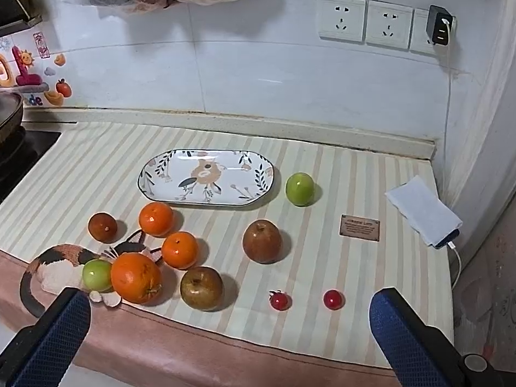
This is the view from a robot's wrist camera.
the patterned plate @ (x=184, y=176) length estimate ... 27.8 centimeters
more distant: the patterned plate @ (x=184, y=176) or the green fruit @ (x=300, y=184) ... the patterned plate
